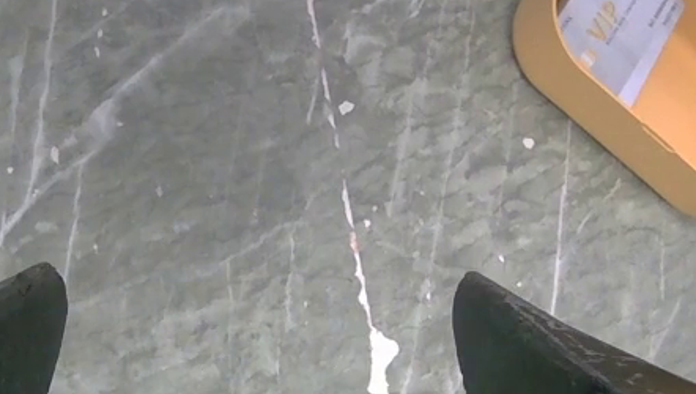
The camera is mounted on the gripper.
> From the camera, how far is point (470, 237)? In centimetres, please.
37.3 centimetres
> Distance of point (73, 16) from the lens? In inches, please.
12.0 inches
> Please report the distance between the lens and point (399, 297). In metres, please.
0.352 metres
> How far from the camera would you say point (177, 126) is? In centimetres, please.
31.7 centimetres
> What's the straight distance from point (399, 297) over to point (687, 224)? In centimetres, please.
20.2 centimetres
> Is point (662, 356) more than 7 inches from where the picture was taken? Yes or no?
Yes
